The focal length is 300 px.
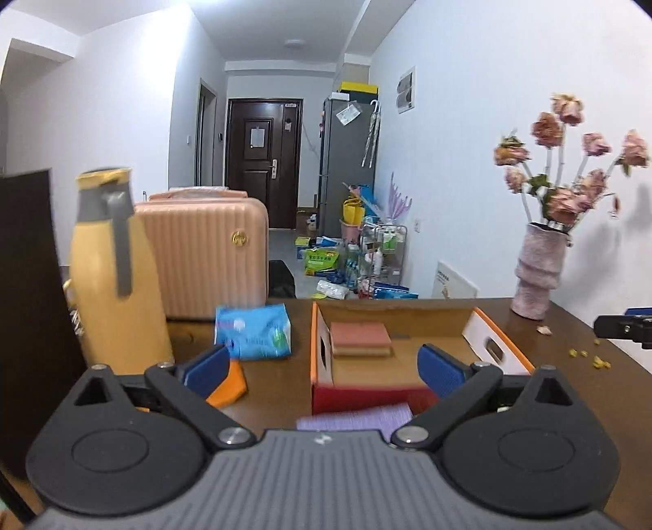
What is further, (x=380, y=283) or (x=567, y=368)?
(x=380, y=283)

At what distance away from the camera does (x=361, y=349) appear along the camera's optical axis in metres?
0.494

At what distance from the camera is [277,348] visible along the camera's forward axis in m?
0.481

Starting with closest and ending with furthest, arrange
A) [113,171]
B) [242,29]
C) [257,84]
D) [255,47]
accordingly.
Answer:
[113,171] → [242,29] → [255,47] → [257,84]

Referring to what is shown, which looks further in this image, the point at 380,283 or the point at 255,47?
the point at 255,47

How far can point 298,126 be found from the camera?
428.3 centimetres

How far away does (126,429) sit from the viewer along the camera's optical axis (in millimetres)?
52

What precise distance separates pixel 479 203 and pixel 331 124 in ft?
6.646

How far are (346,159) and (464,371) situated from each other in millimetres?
3047

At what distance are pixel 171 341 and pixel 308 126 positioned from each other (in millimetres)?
4463

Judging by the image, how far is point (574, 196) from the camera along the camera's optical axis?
43.3cm

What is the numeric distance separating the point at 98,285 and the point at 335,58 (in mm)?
4379

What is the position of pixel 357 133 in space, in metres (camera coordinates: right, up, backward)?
(0.326, 1.385, -2.833)

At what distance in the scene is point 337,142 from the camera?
285.1cm

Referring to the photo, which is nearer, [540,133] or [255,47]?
[540,133]

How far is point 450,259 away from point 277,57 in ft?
12.557

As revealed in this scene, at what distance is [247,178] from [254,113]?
104.4 cm

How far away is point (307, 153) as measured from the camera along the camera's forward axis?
4.438 metres

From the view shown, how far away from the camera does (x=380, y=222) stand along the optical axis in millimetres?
2373

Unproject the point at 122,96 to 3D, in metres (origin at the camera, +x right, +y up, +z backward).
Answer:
(-1.871, 1.619, -1.993)

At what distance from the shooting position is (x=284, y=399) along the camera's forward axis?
0.398 metres

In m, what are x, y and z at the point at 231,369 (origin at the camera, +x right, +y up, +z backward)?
(-0.141, -0.147, -0.430)

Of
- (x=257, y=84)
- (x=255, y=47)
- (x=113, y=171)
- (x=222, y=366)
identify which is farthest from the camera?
(x=257, y=84)
